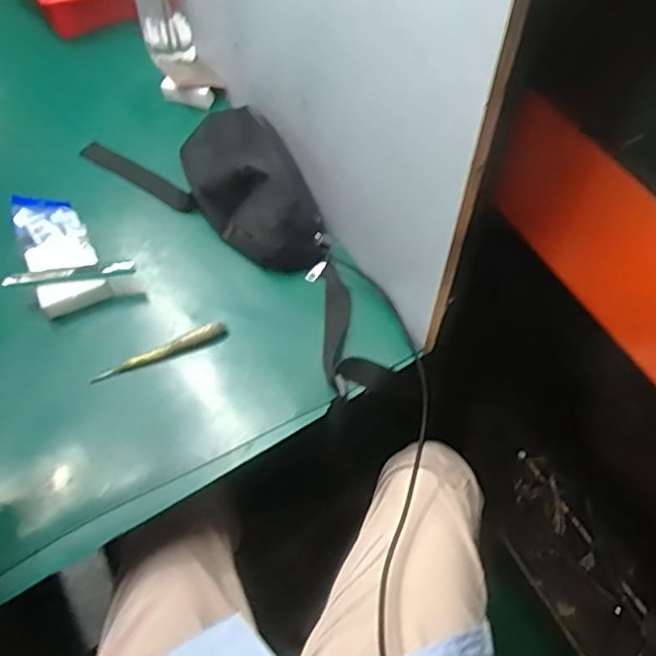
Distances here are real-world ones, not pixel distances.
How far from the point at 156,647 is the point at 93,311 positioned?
0.367 metres

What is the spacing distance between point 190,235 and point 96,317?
159 mm

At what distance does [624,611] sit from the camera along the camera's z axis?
3.540 ft

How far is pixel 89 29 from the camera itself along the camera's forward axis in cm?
107.9

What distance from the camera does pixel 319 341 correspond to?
2.342 feet

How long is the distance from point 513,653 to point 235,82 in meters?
1.117

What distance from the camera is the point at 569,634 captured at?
1063mm

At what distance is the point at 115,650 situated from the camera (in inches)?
23.01

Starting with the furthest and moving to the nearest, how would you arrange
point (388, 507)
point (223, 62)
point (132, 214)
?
point (223, 62) → point (132, 214) → point (388, 507)

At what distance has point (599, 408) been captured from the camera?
1.133 m

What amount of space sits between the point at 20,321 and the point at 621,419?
101.6 centimetres

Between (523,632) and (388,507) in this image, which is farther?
(523,632)

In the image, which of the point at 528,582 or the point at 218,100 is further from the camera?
the point at 528,582

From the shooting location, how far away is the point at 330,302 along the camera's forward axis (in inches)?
29.36

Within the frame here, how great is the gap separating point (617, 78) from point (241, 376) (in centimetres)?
49.6

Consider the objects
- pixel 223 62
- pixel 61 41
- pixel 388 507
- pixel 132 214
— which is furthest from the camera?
pixel 61 41

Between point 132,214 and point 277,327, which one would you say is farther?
point 132,214

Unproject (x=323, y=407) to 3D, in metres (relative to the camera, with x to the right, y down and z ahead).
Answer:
(-0.003, 0.085, 0.665)

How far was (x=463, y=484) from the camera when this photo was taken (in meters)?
0.721

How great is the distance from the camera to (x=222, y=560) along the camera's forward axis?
68.3 centimetres

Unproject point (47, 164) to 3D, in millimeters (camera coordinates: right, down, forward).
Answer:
(-587, -349, 1298)

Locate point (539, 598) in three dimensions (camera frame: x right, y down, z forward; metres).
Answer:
(0.395, 0.499, 1.107)

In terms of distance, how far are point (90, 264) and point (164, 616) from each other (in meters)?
0.396
